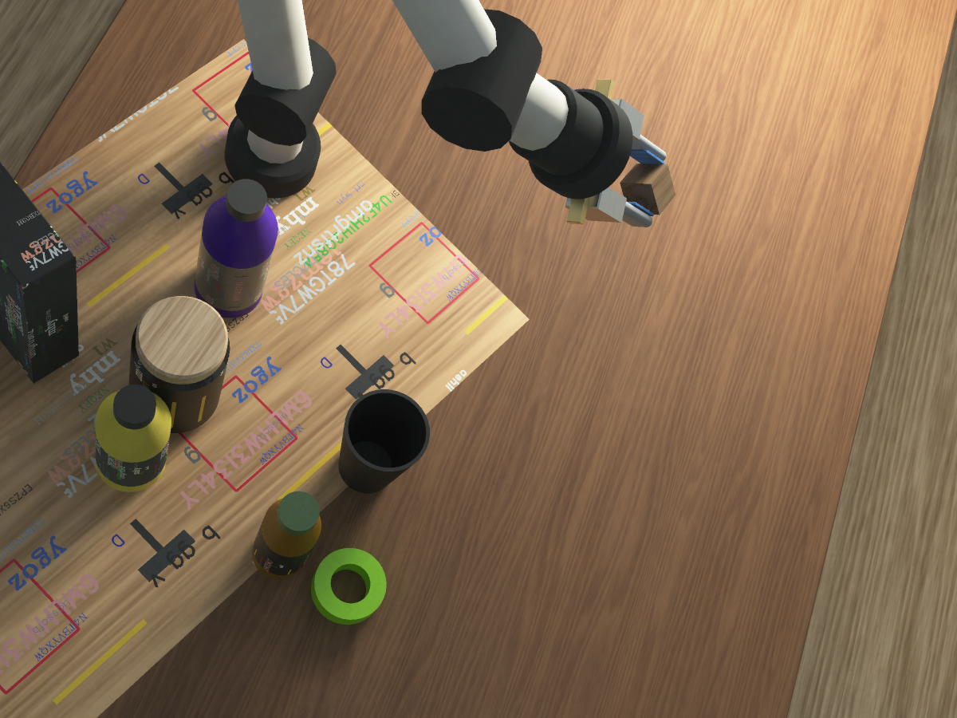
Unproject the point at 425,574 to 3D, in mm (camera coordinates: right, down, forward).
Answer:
(-44, 177, 1118)

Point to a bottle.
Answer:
(131, 438)

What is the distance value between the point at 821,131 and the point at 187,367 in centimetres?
73.8

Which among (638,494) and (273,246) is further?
(638,494)

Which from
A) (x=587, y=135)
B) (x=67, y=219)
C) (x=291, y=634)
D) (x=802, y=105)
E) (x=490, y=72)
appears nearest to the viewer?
(x=490, y=72)

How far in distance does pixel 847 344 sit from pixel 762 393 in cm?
11.2

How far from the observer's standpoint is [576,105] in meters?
0.943

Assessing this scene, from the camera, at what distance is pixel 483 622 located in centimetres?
111.5

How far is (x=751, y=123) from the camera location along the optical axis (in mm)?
1386

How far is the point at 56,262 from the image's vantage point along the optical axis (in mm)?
945

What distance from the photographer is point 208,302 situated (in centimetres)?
114.3

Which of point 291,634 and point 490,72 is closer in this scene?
point 490,72

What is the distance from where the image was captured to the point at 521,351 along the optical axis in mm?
1219

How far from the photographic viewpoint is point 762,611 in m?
1.182

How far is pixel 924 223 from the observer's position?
2.481 m

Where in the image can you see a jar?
(181, 358)

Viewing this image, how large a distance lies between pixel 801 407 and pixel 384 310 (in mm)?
401

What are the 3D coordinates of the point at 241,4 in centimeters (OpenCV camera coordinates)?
(-17.8, -26.5, 101.6)

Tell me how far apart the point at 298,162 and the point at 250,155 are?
42 mm
